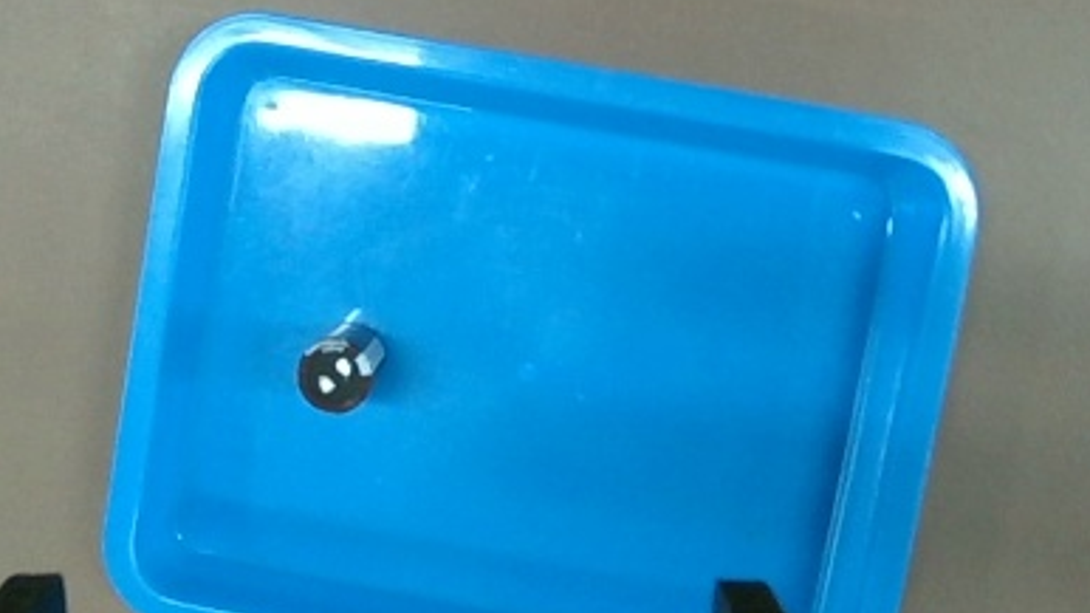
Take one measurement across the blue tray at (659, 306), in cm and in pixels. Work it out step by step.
Physical size ≈ 33.0 cm
Opposite edges: (139, 314), (930, 446)
Size in the image = √((930 - 139)² + (446 - 314)²) = 802 px
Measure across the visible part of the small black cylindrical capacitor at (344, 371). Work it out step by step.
Physical size ≈ 2.9 cm
Opposite edges: (320, 340), (365, 397)
Size in the image = √((365 - 320)² + (397 - 340)²) = 73 px
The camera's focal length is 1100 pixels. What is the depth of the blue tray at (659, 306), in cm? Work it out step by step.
Distance from the camera = focal length · physical size / size in the image = 1100 · 33.0 / 802 = 45.3 cm
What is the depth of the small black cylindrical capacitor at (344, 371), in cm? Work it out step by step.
Distance from the camera = focal length · physical size / size in the image = 1100 · 2.9 / 73 = 43.7 cm
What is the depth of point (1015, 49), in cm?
46.4
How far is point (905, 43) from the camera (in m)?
0.466
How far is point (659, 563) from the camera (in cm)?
48.2
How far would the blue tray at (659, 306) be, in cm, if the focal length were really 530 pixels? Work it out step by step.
Distance from the camera = focal length · physical size / size in the image = 530 · 33.0 / 802 = 21.8 cm
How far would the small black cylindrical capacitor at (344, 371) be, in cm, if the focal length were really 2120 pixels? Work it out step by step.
Distance from the camera = focal length · physical size / size in the image = 2120 · 2.9 / 73 = 84.2 cm
